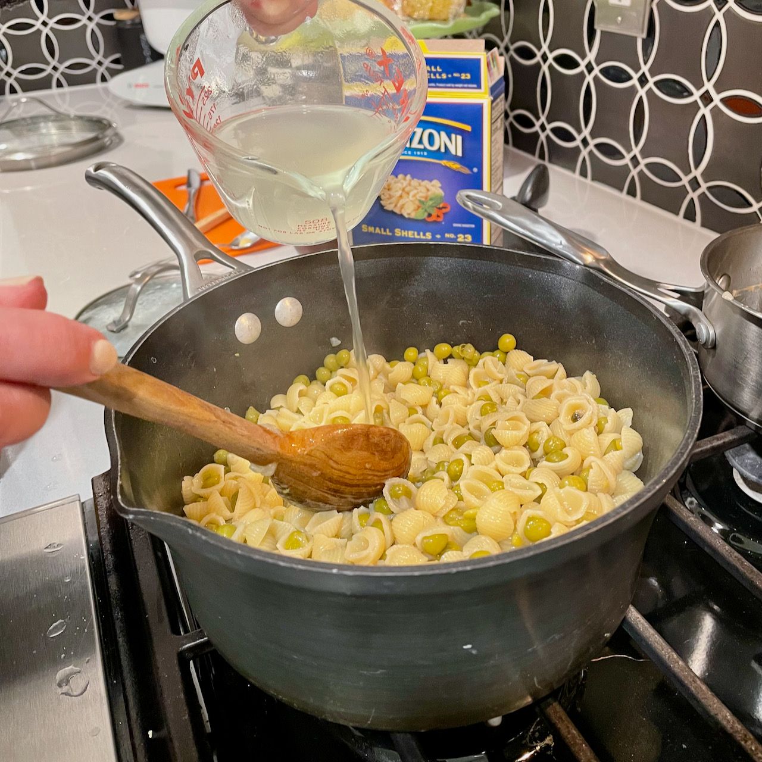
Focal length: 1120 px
Q1. How far does the camera sit from point <517, 75>?
A1. 88.8 cm

Q2. Pick the farther one: the wooden spoon or the pasta box.
A2. the pasta box

Q3. Determine whether the metal pot lid at <139, 313> is located at a distance greater than 33 cm from the camera.
A3. yes

Q4. the camera and the pasta shell at <497, 515> less than 130 cm apart?
A4. yes

